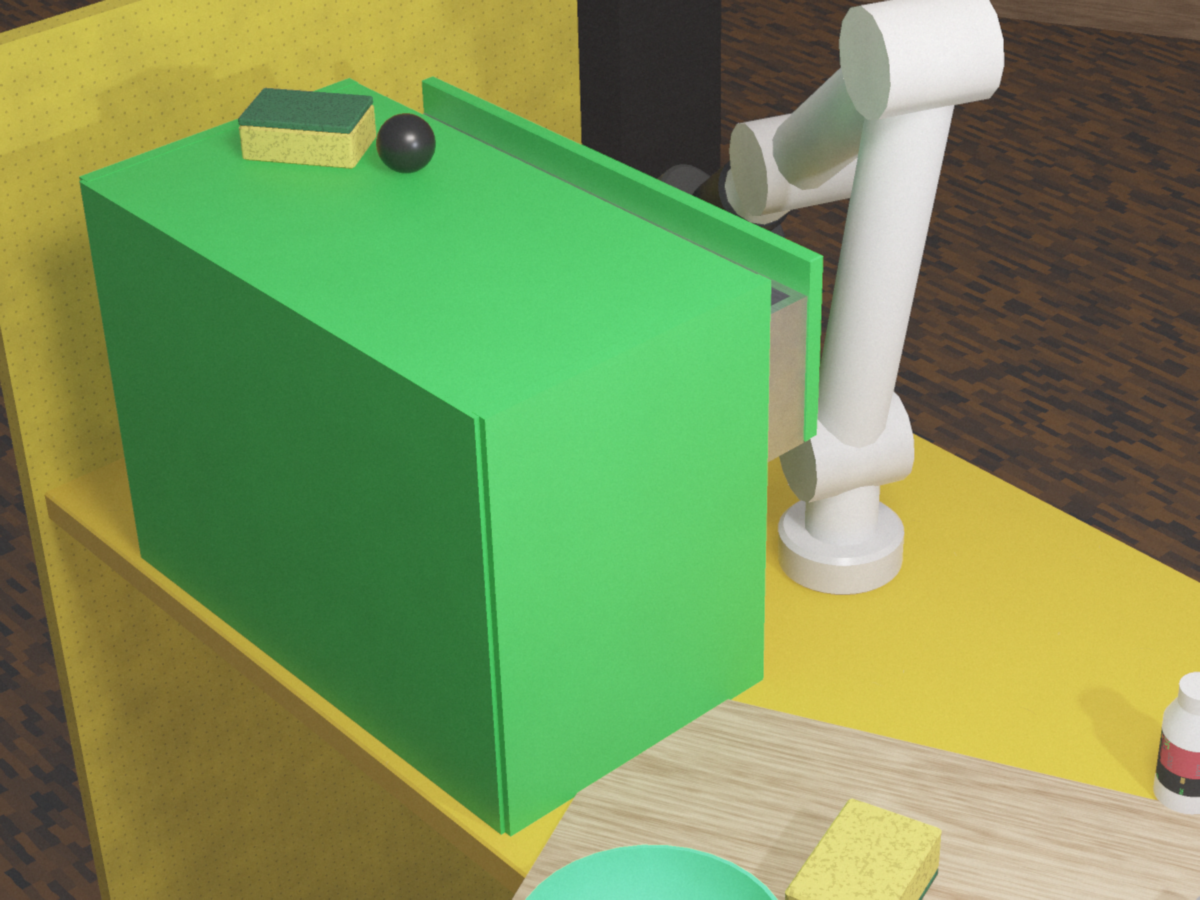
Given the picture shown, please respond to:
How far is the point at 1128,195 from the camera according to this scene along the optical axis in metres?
4.095

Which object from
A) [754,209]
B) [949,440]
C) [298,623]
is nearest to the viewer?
[298,623]

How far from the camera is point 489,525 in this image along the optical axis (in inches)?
55.77

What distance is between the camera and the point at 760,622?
1657 mm

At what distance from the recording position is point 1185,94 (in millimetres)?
4444

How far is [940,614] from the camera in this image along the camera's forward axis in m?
1.750

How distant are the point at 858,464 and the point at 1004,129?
274.6 centimetres

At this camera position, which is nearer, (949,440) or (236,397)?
(236,397)

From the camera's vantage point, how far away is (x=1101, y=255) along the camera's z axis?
12.834 ft

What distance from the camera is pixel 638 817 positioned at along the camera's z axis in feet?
5.133

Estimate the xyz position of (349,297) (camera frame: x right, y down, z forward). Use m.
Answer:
(-0.163, -0.099, 1.503)

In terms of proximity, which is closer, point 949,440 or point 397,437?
point 397,437

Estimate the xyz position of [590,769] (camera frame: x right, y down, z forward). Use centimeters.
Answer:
(-0.7, 22.0, 158.6)

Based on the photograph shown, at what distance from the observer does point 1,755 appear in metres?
2.890

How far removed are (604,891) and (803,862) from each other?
144mm

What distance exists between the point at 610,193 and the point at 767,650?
0.358 meters

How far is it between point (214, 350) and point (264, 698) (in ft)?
2.203
